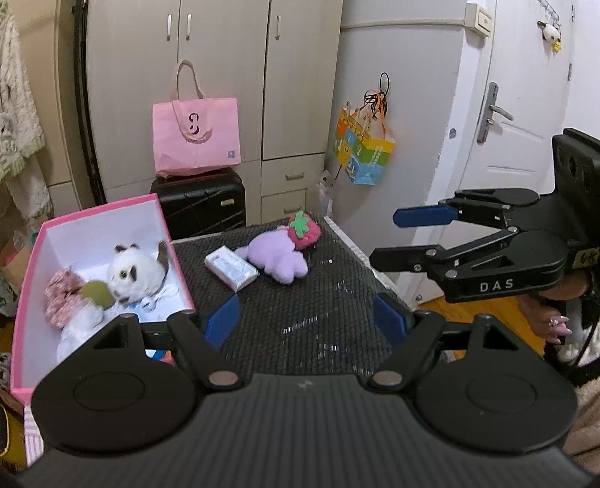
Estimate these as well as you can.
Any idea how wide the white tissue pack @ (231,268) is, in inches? Roughly 1.8 inches.
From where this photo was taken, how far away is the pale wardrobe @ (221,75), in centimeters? Roughly 92.0 centimeters.
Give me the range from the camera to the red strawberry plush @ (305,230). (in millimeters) Roughly 471 millimeters.
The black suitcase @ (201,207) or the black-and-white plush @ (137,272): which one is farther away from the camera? The black suitcase.
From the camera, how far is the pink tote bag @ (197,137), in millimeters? Roughly 898 millimeters.
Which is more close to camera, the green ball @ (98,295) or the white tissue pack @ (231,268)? The green ball.
